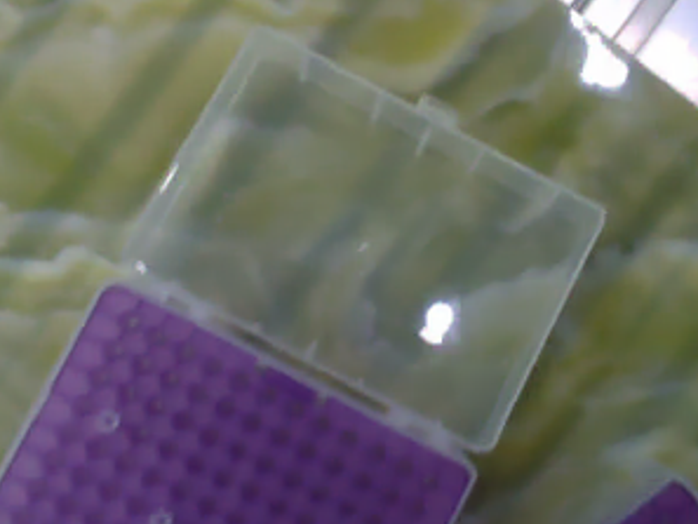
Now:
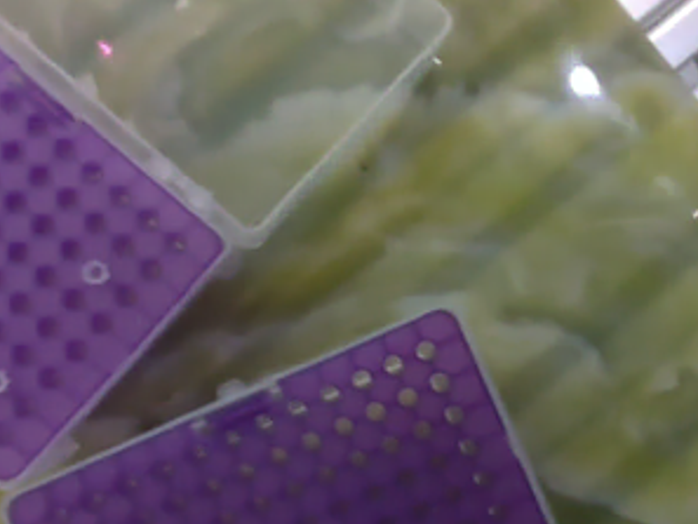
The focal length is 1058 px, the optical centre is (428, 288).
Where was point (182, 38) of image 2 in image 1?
[364, 268]
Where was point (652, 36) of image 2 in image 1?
out of view
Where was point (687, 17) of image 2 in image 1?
out of view
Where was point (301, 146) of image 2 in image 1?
[490, 337]
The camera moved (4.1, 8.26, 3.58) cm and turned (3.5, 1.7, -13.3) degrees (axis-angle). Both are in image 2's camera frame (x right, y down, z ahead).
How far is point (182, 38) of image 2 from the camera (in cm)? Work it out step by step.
Same point in image 1: (364, 268)
Lens distortion: small
Without the rotation = (364, 268) rotated by (-3.5, -1.7, 13.3) degrees = (332, 314)
Disparity in y = 314 - 38 = 276 px
Pixels from centre = 314 - 288 = 26 px
Depth = (focal length * move down - pixels from centre * move ahead) / disparity = (1058 * 8.26 - 26 * 3.58) / 276 = (8739.08 - 93.08) / 276 = 8646 / 276 = 31.3 cm
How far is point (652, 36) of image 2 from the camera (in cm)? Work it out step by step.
Same point in image 1: out of view, so can't triangulate
Depth by eye ~ 32.4 cm
